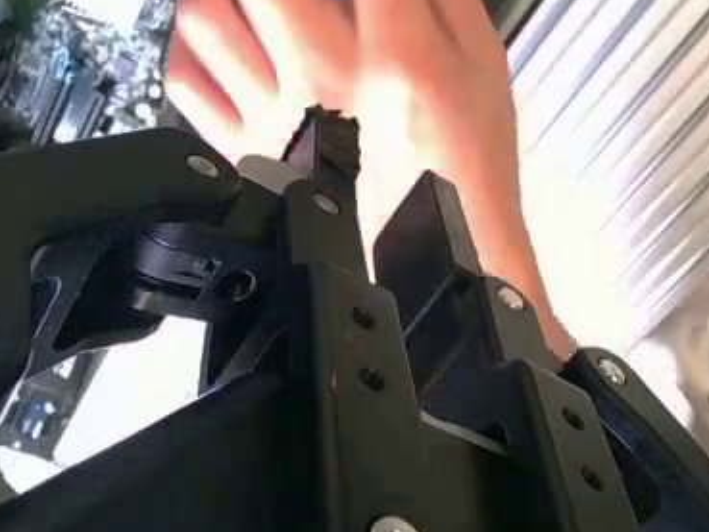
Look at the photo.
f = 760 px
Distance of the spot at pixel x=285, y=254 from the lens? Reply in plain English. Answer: The camera is separated from the spot at pixel x=285, y=254 by 10.3 cm.
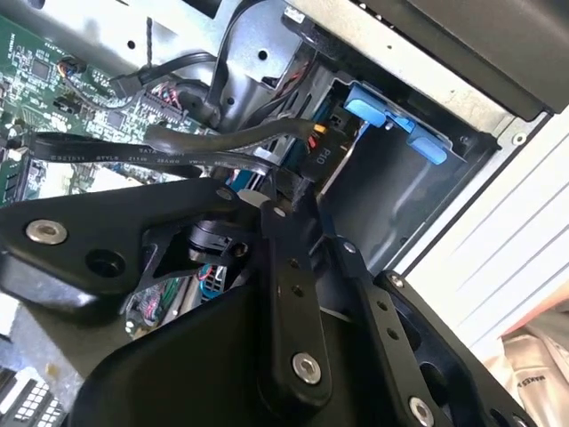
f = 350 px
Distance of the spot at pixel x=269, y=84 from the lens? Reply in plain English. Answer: The camera is separated from the spot at pixel x=269, y=84 by 18.9 cm.
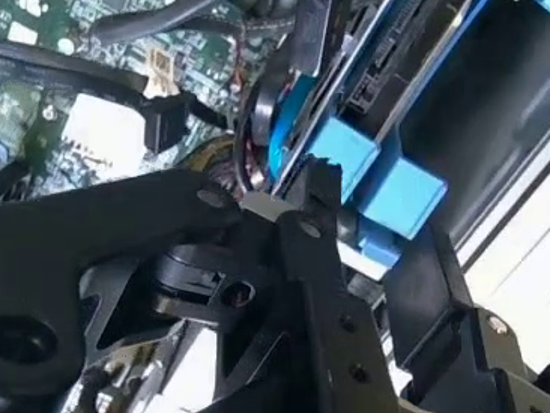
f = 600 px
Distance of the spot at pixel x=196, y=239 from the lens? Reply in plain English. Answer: The camera is separated from the spot at pixel x=196, y=239 by 9.9 cm.
